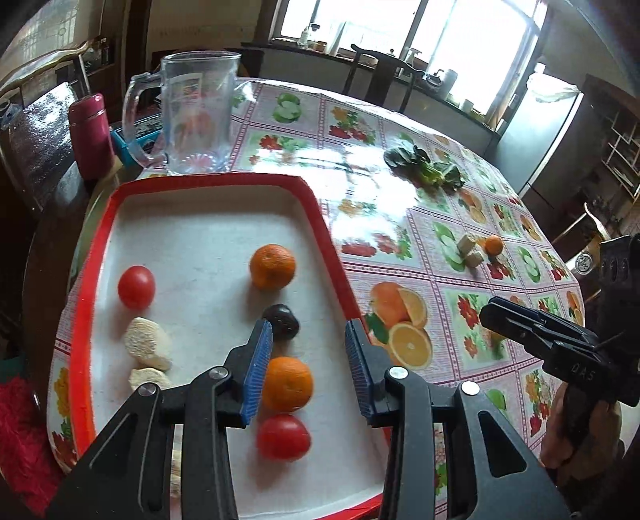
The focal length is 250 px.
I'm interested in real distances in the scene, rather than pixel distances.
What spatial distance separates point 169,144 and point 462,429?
1.012 ft

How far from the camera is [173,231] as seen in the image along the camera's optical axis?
0.21 metres

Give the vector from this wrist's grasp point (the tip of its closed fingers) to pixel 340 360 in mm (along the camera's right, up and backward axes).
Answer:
(25, -40, -46)

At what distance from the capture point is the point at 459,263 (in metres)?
0.29

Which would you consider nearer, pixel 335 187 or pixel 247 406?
pixel 247 406

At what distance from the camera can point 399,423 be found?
2.17 inches

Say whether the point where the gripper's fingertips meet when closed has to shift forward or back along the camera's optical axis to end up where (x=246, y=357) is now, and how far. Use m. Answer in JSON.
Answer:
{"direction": "back", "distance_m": 0.041}

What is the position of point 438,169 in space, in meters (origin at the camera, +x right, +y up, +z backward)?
(0.262, 0.186, -0.419)

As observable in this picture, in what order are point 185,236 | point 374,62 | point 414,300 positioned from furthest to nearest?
point 374,62 → point 414,300 → point 185,236

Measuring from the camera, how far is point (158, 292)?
0.17m

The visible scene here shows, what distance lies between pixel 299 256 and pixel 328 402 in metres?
0.13

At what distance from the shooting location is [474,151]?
56.29 inches

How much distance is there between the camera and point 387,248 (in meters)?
0.27

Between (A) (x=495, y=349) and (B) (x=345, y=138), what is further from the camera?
(B) (x=345, y=138)

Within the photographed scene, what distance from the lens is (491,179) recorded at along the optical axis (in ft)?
1.62

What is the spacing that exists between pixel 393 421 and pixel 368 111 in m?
0.53

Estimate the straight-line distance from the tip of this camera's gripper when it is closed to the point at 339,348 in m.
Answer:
0.07

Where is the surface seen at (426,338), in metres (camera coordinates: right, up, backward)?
(0.113, -0.072, -0.208)

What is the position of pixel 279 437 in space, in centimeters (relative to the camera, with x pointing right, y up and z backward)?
(-1.6, -9.8, -11.2)

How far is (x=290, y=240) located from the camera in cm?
23.6

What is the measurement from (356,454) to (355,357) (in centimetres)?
10.6

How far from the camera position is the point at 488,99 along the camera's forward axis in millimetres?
1172

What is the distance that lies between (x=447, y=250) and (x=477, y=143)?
176.9cm

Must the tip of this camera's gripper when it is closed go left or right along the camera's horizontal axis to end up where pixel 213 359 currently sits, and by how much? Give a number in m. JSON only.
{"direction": "left", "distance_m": 0.066}

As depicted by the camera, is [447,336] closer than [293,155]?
Yes

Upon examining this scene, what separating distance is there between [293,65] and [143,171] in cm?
142.2

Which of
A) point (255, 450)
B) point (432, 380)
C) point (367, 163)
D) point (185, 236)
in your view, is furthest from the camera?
point (367, 163)
